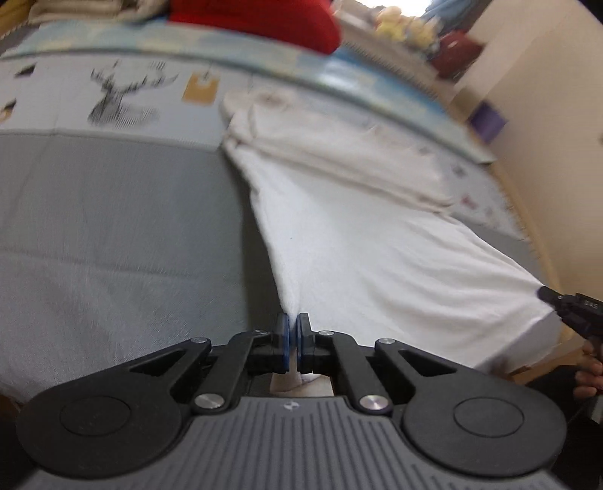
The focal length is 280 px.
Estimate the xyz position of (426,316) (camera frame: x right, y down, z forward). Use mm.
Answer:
(154, 76, 299)

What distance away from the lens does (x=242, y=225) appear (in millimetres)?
320

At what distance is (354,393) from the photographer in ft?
0.20

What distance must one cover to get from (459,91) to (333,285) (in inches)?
69.40

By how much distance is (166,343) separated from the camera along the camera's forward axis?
0.22 m

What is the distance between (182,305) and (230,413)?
8.21 inches

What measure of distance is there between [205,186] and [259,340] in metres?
0.27

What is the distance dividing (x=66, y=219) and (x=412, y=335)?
1.330 ft

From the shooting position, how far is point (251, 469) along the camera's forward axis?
0.131 ft

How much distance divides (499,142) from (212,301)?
175.4 centimetres

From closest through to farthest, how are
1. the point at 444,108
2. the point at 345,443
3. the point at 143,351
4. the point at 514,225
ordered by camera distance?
the point at 345,443 < the point at 143,351 < the point at 514,225 < the point at 444,108

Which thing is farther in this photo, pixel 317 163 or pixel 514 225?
pixel 514 225

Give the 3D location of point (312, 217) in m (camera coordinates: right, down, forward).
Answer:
(0.021, -0.041, 0.338)

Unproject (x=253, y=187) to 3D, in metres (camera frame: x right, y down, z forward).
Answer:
(-0.050, -0.077, 0.332)

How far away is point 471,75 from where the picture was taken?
3.965 feet

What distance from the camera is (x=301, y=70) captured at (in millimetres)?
647

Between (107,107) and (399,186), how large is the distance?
51.9 cm

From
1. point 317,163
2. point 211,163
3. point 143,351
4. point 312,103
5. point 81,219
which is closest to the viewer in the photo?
point 143,351

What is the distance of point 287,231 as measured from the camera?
0.963 ft

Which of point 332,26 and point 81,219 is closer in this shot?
point 81,219

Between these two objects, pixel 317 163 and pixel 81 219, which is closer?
pixel 81 219

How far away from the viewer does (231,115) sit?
0.42 metres

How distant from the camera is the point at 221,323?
0.823 ft
